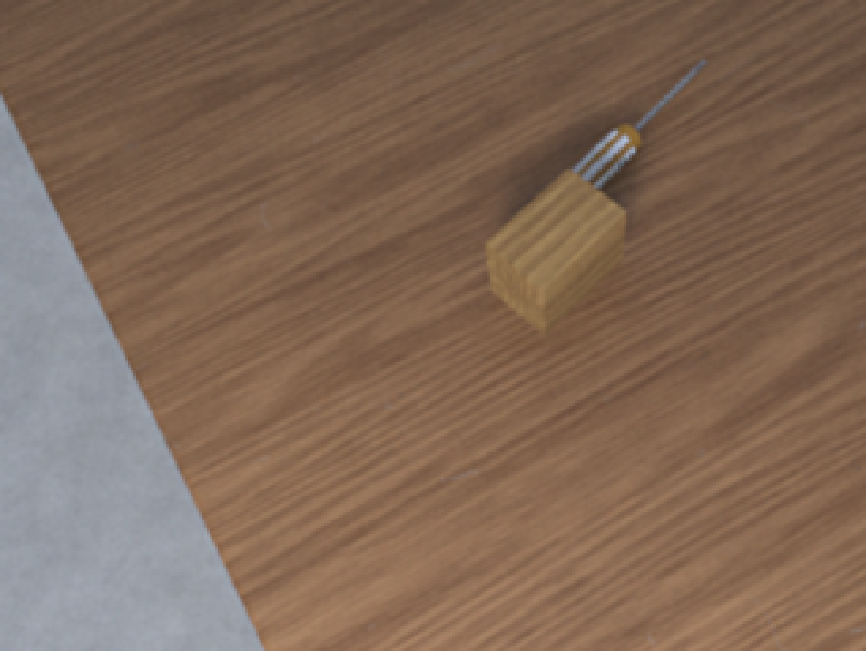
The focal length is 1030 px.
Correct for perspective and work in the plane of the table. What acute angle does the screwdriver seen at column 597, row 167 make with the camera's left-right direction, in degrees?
46
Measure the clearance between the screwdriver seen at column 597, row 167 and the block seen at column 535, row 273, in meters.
0.007
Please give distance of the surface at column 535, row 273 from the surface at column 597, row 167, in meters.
0.096
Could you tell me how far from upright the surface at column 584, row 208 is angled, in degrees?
90
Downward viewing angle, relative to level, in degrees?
61
